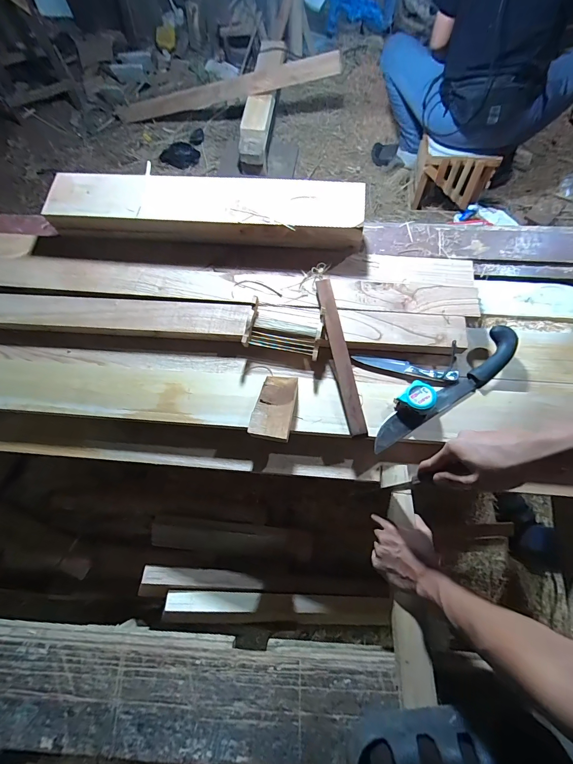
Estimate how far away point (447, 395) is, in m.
0.60
